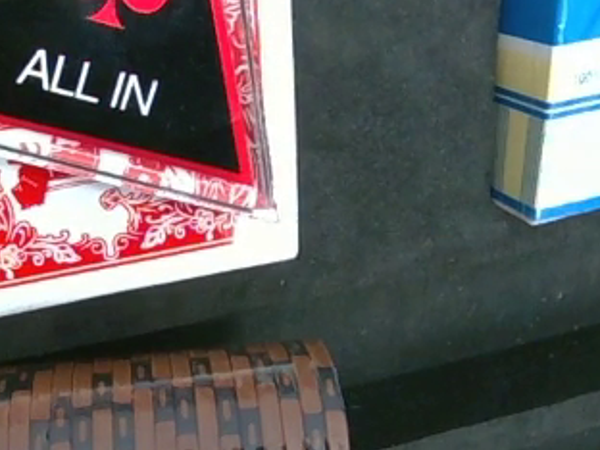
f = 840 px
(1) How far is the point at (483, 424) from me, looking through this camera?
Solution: Looks like 19.4cm.
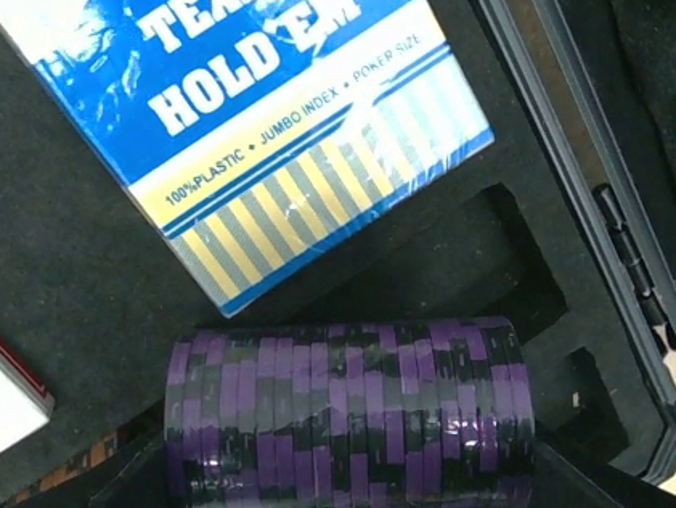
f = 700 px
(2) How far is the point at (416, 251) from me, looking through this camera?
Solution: Looks like 17.8cm.
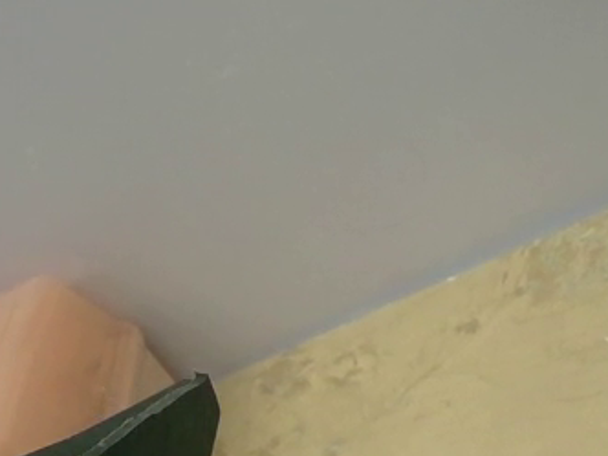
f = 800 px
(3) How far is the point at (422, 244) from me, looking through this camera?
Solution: Looks like 75.5cm.
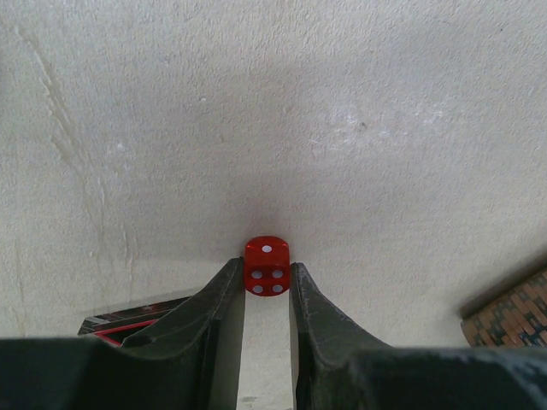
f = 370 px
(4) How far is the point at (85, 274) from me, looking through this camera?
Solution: Looks like 15.7cm.
